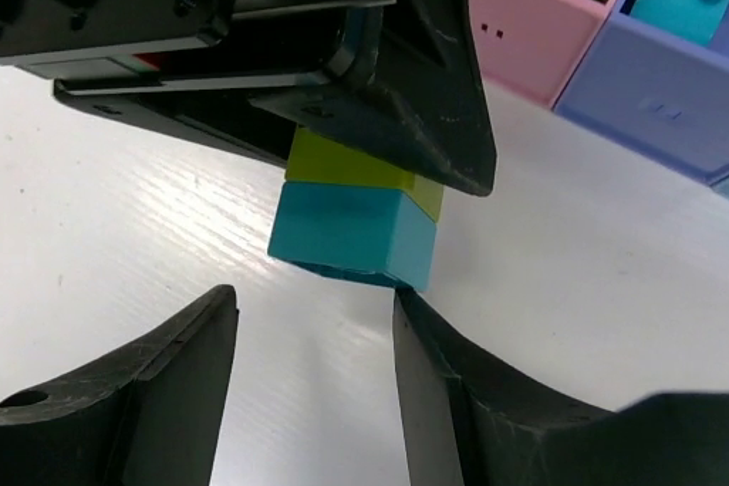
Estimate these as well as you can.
The lateral correction needed for the narrow pink bin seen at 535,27 is to the right.
In the gripper's forward direction, the gap from the tips to the narrow pink bin measures eleven centimetres.
The separation between the fingertips and the lime green brick seen at 319,159 measures four centimetres.
